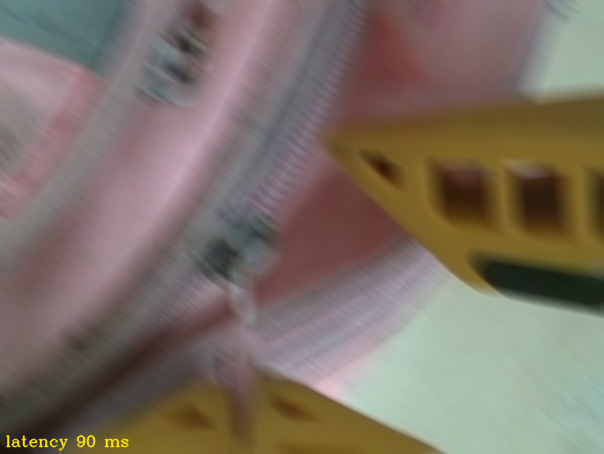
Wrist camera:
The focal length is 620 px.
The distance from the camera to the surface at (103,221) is 9.3 cm.
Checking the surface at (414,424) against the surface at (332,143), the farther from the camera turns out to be the surface at (414,424).
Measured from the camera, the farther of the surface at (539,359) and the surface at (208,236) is the surface at (539,359).
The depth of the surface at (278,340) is 11.1 cm.
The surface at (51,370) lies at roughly 9.2 cm from the camera.
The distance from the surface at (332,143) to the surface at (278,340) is 3.6 cm.
